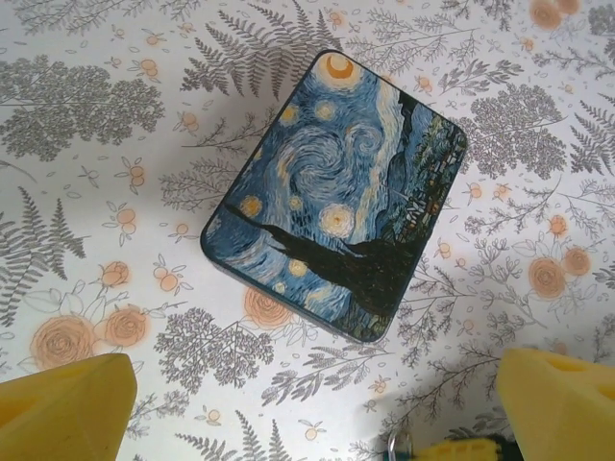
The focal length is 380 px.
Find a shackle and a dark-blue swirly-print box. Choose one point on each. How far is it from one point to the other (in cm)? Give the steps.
Shackle: at (399, 445), depth ≈ 28.7 cm
Dark-blue swirly-print box: at (336, 197), depth ≈ 24.3 cm
Difference in the image plane ≈ 19.4 cm
Depth difference = 28.7 − 24.3 = 4.4 cm
Total distance = √(difference in the image plane² + depth difference²) = √(19.4² + 4.4²) = 19.9 cm
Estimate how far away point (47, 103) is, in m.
0.29
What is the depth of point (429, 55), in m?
0.38
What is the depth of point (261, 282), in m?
0.22
